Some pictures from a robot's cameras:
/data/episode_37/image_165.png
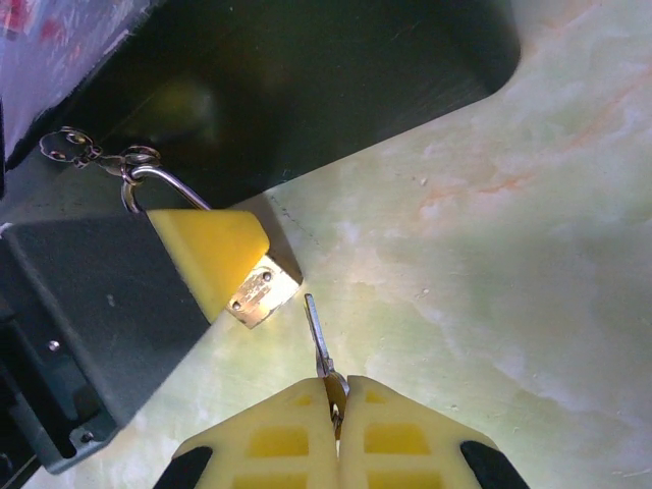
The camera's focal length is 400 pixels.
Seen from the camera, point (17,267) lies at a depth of 9.3 cm.
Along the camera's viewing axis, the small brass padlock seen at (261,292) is 15.5 cm out.
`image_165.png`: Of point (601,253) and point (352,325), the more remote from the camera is point (352,325).
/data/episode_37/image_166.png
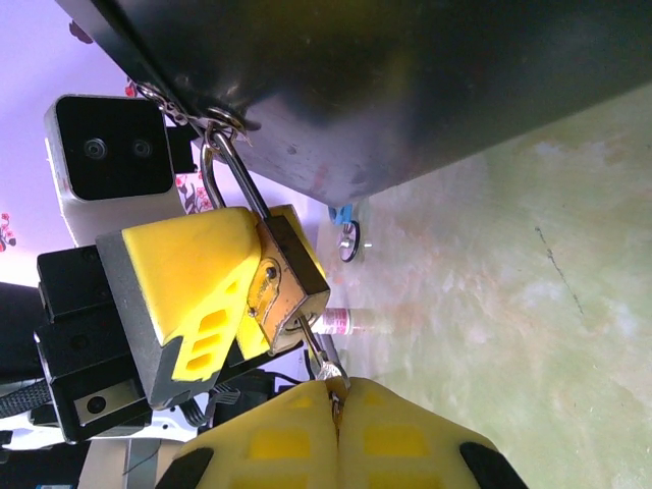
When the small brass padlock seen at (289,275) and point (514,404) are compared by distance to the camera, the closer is the small brass padlock seen at (289,275).
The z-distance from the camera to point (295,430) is 7.1 cm.
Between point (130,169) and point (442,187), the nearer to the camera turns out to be point (130,169).
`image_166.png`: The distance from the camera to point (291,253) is 9.8 cm.
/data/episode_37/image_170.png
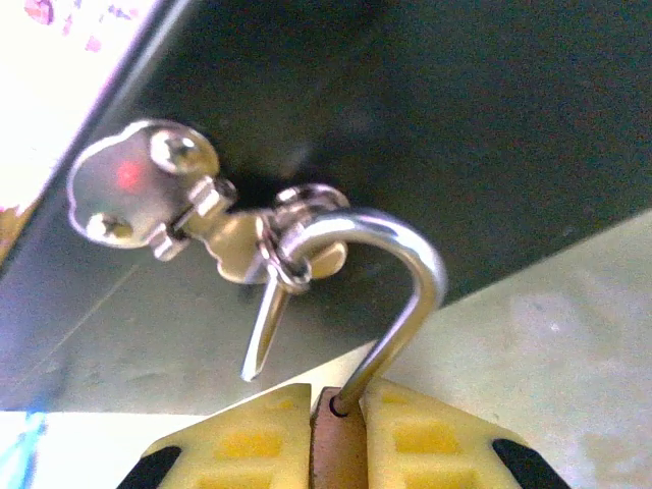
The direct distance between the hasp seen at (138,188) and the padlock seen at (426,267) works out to 3.8 cm.
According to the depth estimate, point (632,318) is 7.2 cm from the camera.
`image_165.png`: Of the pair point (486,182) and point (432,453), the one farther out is point (486,182).
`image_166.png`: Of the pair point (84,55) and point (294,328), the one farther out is point (84,55).
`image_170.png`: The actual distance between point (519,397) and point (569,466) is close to 1.4 cm.
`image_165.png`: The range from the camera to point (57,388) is 10.4 cm.
